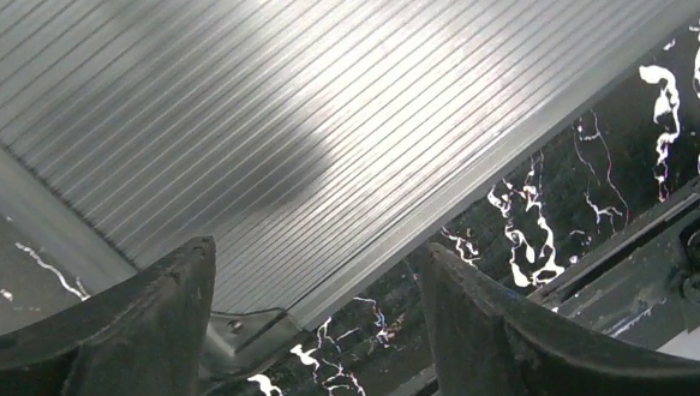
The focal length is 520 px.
Which is nearer to us in this shot, the ribbed lid at (304, 51) or the corner cap at (238, 329)? Use a full sentence. Of the ribbed lid at (304, 51) and the corner cap at (238, 329), the one in front from the camera's view is the ribbed lid.
Tell me if the surface at (503, 390) is nearer to the camera than 6.2 cm. True or false? false
please estimate depth for the surface at (282, 157)
In centimetres, please. Use a full sentence. The camera sees the surface at (282, 157) at a depth of 19.2 cm.
Give the depth of the surface at (48, 354) relative to the camera. In centimetres, please. Use a full sentence. The range from the camera to the surface at (48, 354) is 6.6 cm.
